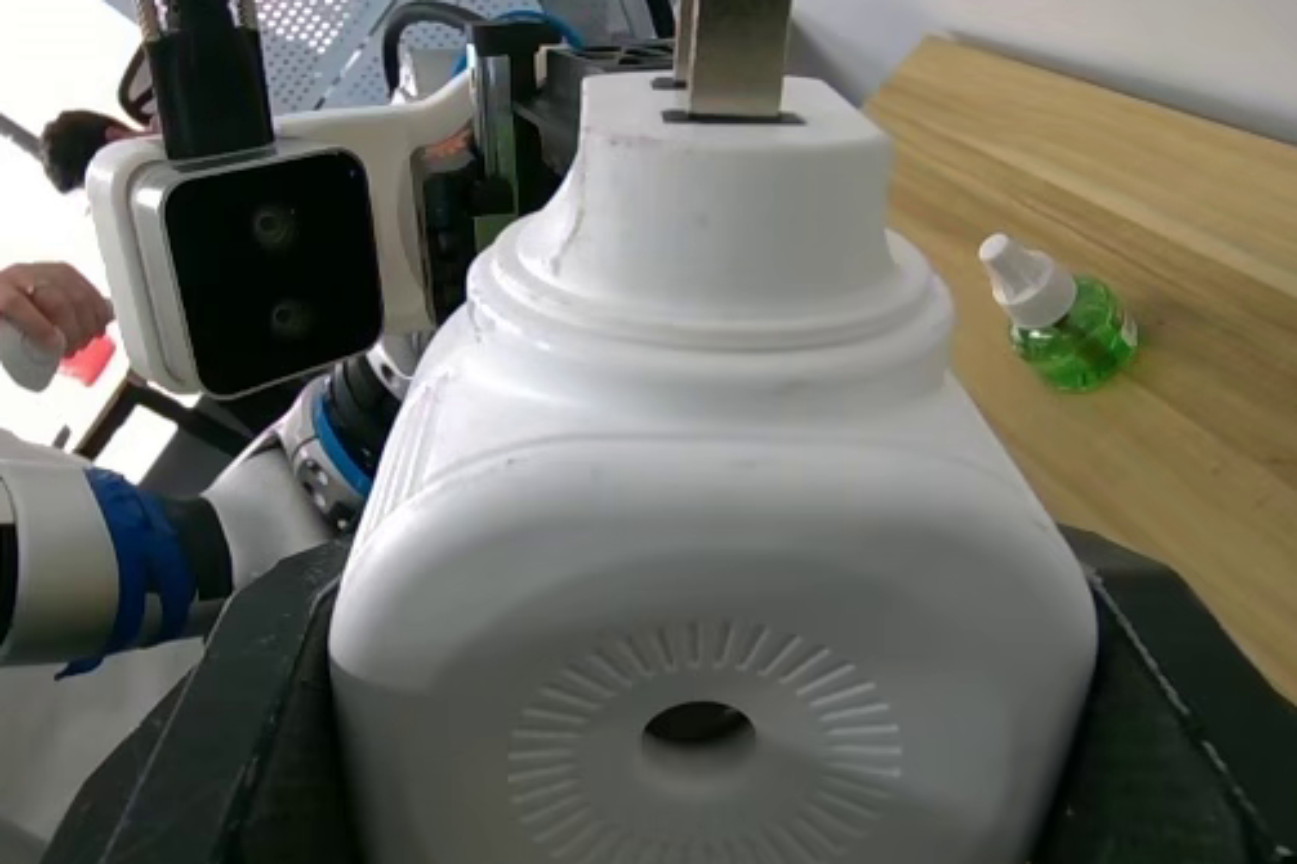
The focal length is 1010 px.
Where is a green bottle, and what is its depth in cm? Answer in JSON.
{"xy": [1073, 333], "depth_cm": 40.9}
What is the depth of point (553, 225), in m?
0.077
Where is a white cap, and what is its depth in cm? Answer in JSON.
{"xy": [1035, 287], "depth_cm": 40.1}
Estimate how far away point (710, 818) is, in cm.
8.0
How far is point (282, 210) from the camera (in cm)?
19.0
